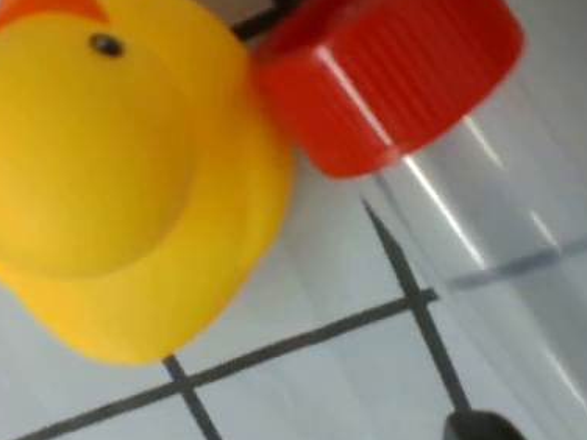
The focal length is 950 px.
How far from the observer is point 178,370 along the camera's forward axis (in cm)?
15.5

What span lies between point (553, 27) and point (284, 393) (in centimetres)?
7.0

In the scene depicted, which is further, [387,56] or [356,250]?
[356,250]

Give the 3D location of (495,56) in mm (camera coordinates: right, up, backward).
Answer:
(23, 19, -111)

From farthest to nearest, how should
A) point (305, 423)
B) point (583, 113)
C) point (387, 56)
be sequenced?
point (305, 423)
point (583, 113)
point (387, 56)

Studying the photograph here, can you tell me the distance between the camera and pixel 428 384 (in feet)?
0.508

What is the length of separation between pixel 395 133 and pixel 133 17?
1.34 inches

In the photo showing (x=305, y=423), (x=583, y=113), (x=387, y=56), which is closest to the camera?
(x=387, y=56)

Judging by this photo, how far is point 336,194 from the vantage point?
14.1cm

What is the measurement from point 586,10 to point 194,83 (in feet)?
0.178

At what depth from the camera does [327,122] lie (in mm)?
114

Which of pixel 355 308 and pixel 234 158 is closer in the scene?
pixel 234 158

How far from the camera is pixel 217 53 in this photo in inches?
4.67

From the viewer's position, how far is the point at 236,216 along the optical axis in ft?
0.401

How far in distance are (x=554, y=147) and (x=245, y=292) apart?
0.050 m

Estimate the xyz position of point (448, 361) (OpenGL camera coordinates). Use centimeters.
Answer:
(2.5, -2.3, -15.3)

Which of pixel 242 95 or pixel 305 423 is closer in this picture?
pixel 242 95

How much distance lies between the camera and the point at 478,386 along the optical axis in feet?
0.507

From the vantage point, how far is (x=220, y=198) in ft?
0.391

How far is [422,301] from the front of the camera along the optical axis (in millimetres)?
149

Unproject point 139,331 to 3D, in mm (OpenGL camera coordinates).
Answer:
(-20, -15, -122)

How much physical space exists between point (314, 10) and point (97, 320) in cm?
4.9
